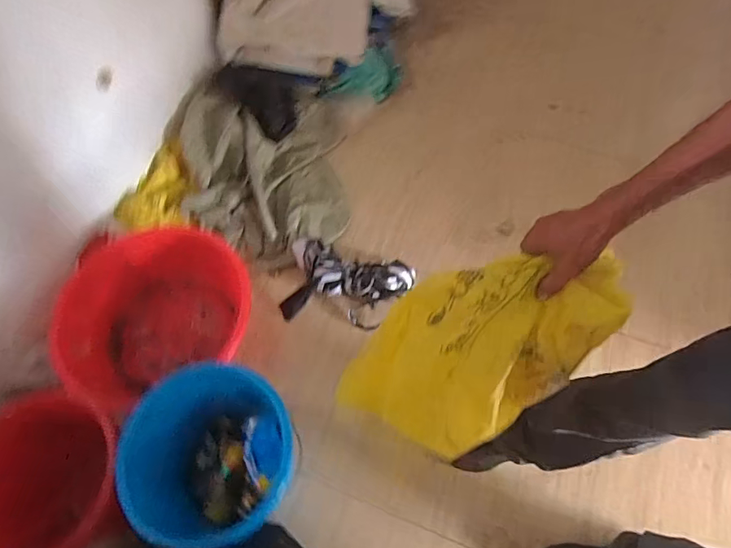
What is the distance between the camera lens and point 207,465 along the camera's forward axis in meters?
1.030

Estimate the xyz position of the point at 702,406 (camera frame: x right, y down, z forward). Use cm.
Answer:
(37.8, 14.9, 53.7)

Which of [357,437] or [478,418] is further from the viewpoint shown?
[357,437]

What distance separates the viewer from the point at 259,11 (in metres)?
1.353

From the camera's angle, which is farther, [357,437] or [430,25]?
[430,25]

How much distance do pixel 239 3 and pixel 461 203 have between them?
95.5 cm

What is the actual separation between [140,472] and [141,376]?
1.356ft

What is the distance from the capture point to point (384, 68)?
1.517 metres

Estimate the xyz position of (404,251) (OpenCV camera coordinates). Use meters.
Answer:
(0.107, -0.063, 1.278)

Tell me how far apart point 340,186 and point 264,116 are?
1.067 feet

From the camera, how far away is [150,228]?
1278 millimetres

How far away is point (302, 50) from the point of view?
1425 mm

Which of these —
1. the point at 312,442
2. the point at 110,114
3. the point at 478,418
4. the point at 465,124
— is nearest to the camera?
the point at 478,418

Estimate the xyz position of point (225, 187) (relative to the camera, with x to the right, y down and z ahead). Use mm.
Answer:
(-406, -249, 1310)

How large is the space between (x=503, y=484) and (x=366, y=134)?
1080mm

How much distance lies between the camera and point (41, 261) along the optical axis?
125.5 centimetres

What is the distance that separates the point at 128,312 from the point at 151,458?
21.26 inches

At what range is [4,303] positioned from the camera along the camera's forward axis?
47.41 inches

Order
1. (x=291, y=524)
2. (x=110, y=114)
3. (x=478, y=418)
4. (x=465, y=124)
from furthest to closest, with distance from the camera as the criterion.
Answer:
(x=465, y=124)
(x=110, y=114)
(x=291, y=524)
(x=478, y=418)

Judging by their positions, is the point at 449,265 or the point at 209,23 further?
the point at 209,23

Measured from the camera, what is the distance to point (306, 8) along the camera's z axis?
1393mm

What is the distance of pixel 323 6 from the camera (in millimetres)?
1403

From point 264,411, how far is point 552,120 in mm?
1262
